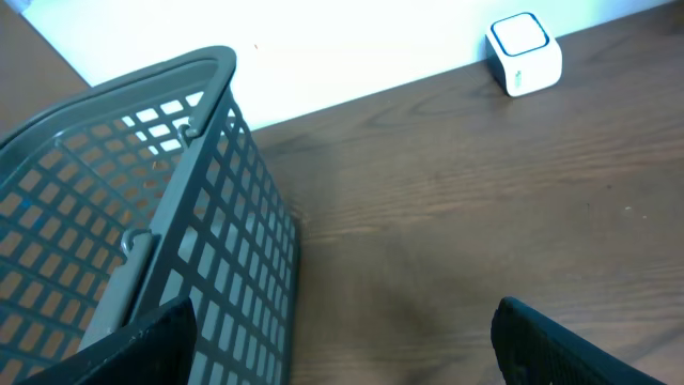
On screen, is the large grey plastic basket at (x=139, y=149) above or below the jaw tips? above
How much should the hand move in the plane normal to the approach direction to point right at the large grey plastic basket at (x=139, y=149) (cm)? 26.2 cm left; 7.2 cm down
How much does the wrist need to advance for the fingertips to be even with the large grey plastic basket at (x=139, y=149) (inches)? 13.7 in
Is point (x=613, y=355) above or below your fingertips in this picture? below
